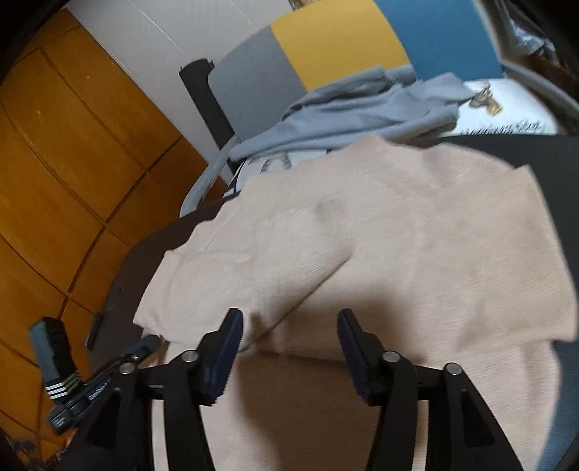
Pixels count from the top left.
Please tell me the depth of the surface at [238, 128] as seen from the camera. ~83.0cm.
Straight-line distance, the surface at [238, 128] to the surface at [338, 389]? ~97.7cm.
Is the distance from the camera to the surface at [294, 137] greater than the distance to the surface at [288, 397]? Yes.
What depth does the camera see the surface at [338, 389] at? ~11.9cm.
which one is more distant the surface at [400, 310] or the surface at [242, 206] The surface at [242, 206].
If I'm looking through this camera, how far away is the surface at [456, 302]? ~10.8cm.
